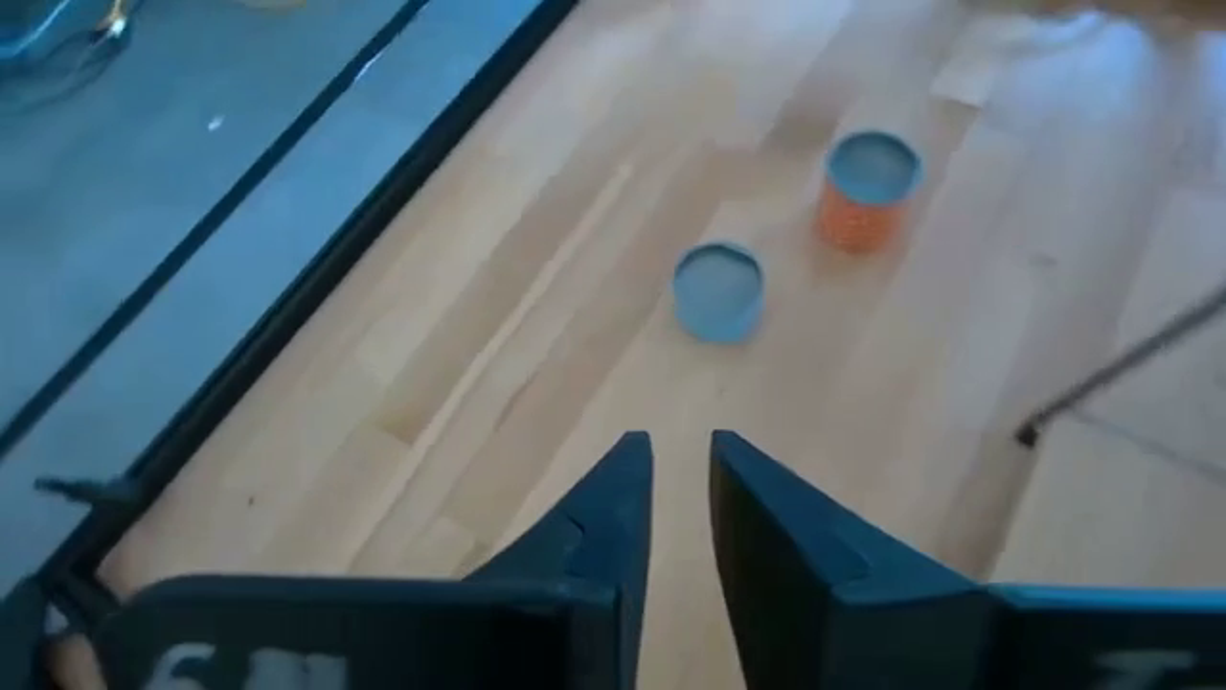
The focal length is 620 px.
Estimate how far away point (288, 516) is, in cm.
43.5
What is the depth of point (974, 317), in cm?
43.1
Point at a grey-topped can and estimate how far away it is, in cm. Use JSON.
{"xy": [719, 296], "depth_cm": 43.8}
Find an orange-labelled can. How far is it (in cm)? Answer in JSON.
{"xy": [866, 188], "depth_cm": 42.8}
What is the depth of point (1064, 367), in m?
0.408
